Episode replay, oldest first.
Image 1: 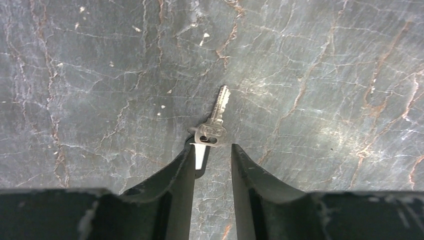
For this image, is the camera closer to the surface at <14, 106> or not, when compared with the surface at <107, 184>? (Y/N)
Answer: Y
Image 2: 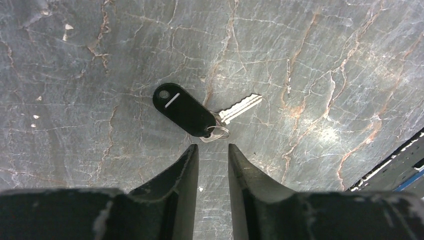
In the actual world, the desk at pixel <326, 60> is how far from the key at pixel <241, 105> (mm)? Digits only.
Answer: 63
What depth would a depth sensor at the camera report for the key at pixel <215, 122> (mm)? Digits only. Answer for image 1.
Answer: 171
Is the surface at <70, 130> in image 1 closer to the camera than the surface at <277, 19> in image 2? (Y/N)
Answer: N
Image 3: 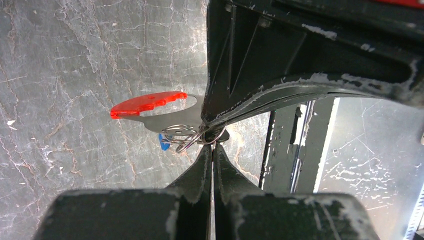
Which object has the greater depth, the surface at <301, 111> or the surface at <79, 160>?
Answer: surface at <301, 111>
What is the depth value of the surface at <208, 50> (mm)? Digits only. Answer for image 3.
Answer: 123
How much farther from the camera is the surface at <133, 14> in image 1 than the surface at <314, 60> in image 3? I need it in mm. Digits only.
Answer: 63
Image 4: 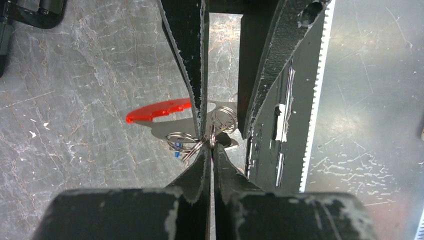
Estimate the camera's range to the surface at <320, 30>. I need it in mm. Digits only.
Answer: 374
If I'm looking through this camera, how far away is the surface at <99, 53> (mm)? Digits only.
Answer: 323
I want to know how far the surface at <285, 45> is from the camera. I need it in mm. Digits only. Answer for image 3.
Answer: 81
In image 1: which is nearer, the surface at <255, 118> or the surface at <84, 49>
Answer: surface at <84, 49>
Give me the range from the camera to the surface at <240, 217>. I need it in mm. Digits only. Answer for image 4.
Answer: 33
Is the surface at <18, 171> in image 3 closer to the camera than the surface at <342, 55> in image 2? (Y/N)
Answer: N
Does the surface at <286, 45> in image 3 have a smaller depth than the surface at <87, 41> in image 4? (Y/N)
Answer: Y
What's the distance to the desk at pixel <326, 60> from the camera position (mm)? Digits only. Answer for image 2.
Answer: 144
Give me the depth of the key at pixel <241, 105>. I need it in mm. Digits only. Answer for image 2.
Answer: 152
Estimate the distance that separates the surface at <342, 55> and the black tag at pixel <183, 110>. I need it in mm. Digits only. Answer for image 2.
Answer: 113
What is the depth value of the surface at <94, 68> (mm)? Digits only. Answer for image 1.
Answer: 146
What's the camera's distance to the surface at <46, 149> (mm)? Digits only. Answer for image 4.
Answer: 342
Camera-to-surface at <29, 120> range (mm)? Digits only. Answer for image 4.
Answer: 328
